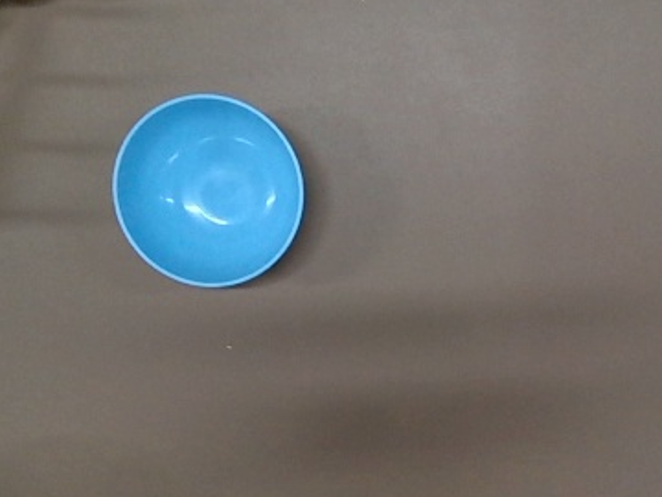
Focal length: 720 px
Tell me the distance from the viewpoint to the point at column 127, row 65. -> 56.2 cm.
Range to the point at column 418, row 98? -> 53.9 cm.
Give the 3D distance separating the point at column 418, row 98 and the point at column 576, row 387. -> 25.8 cm.
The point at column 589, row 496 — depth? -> 55.3 cm.
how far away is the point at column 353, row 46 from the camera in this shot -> 54.0 cm.
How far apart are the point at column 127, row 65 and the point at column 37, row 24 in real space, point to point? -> 7.3 cm.
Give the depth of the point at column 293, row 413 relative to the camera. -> 57.5 cm.
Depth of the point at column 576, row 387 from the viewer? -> 54.6 cm.
